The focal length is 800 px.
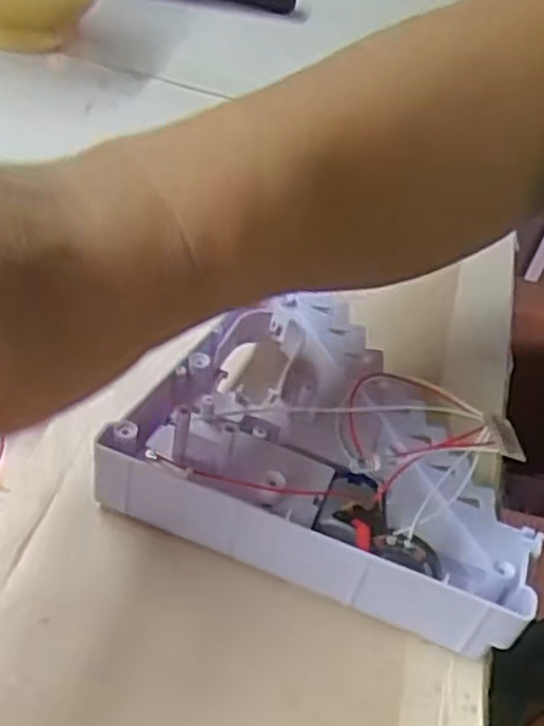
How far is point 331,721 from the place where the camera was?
0.218 m

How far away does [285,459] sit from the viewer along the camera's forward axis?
262 mm

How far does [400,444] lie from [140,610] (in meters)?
0.107

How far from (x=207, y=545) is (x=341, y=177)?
0.118 meters

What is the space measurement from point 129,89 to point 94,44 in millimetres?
63

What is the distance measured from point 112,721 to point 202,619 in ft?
0.133

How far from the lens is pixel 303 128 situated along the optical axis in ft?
0.725

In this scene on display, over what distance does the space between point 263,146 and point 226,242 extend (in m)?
0.030

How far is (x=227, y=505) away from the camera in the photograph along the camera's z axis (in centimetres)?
23.6

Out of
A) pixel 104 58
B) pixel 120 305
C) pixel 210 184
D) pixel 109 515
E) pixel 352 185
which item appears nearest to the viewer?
pixel 120 305

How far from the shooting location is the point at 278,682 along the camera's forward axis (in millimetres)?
223

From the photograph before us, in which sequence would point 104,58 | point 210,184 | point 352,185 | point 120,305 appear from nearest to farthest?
point 120,305 → point 210,184 → point 352,185 → point 104,58

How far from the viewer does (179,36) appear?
0.560 m

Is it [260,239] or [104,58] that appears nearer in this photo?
[260,239]

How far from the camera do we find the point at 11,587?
0.760 ft

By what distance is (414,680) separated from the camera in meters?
0.232

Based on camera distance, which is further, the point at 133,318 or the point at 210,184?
the point at 210,184

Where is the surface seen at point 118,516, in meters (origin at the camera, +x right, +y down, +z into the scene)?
(-0.050, 0.050, 0.255)

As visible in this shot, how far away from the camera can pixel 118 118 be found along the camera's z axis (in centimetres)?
44.4

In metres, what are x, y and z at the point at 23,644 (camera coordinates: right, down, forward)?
(-0.071, 0.080, 0.219)

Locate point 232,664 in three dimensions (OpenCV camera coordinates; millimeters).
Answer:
(-11, 87, 225)

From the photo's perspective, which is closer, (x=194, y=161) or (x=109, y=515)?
(x=194, y=161)

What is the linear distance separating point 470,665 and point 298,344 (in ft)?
0.448
